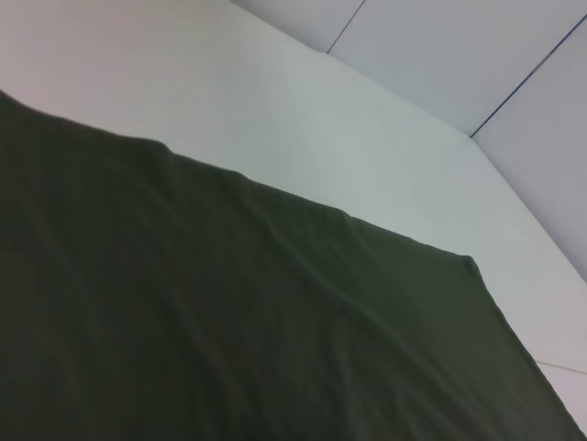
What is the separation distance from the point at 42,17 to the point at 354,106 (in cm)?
45.6

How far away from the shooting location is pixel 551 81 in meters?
1.029

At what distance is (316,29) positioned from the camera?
888 millimetres

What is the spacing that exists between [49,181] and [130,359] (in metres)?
0.119

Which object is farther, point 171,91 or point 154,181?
point 171,91

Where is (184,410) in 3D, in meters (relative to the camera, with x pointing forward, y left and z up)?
(0.268, 0.049, -0.089)

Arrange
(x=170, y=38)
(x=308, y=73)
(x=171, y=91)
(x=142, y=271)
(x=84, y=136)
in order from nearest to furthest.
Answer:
(x=142, y=271) → (x=84, y=136) → (x=171, y=91) → (x=170, y=38) → (x=308, y=73)

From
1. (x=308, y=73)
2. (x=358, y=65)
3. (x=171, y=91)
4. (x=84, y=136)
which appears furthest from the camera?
(x=358, y=65)

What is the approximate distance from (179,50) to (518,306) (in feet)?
1.523

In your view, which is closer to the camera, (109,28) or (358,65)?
(109,28)

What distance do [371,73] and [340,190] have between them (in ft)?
1.534

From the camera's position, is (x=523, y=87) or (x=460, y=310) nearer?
(x=460, y=310)

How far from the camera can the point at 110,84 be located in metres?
0.450

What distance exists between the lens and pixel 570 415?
50.6 centimetres

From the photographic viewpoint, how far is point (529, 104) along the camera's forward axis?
1058 millimetres

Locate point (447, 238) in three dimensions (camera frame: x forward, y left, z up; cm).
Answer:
(65.6, -18.7, -1.6)

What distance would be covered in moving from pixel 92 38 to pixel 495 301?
47.6 cm

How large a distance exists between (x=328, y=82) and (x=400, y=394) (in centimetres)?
54.5

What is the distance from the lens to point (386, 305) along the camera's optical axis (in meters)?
0.438

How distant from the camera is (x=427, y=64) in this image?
98.9 centimetres

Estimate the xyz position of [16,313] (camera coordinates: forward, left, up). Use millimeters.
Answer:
(250, 120, -39)

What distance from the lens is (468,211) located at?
0.780 m

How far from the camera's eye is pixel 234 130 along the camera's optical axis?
0.521 m
